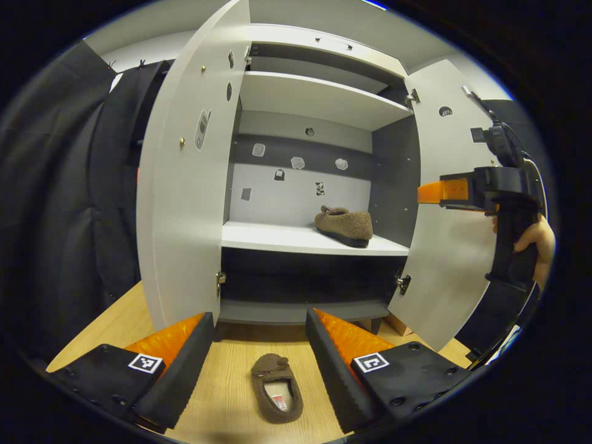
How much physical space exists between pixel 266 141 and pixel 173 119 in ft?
1.654

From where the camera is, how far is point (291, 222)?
63.2cm

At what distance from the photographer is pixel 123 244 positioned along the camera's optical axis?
2.259 feet

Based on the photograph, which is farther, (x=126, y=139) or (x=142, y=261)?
(x=126, y=139)

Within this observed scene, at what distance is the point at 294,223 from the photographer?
2.083 feet

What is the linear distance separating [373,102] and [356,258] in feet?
1.944

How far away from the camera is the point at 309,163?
61.0 cm

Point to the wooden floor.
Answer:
(229, 369)

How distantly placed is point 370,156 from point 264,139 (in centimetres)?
38.1

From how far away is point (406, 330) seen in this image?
1.545 feet

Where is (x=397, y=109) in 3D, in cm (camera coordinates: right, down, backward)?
(30.9, -35.6, -42.2)

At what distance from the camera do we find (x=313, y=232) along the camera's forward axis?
0.539m

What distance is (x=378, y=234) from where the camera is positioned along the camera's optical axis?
0.615 meters

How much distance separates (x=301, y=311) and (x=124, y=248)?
89.6cm

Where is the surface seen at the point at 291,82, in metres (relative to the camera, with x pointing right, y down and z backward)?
(0.012, -0.392, -0.379)

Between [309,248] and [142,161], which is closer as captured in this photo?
[142,161]

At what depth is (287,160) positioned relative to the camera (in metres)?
0.593

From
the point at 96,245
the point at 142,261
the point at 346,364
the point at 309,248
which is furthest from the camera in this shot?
the point at 96,245
